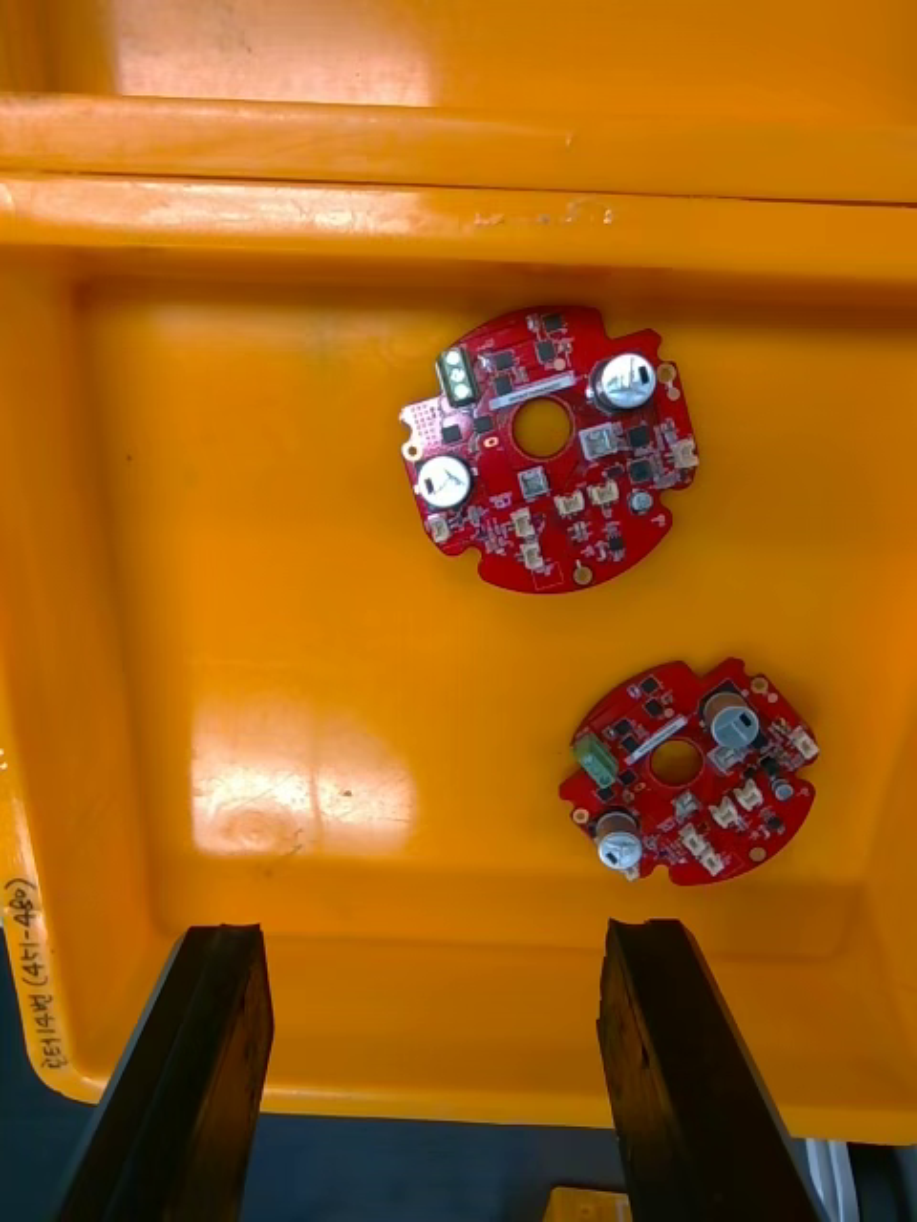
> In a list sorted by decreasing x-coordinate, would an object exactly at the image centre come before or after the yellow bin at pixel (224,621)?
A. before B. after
A
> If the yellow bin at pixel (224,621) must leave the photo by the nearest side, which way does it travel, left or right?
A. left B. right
A
